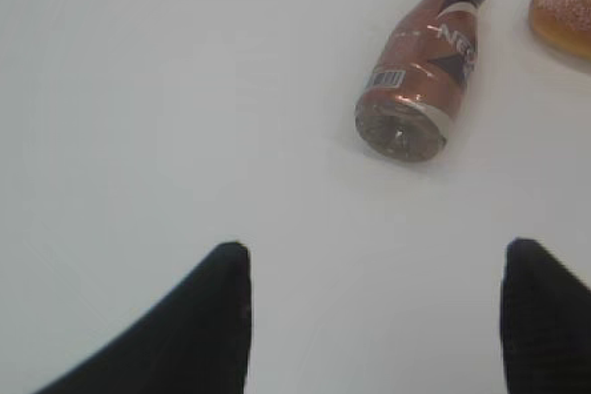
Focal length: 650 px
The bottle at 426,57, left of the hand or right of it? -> right
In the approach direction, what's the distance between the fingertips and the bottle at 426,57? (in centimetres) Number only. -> 26.7
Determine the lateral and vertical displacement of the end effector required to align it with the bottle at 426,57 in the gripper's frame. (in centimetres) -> 3.2 right / 3.3 down
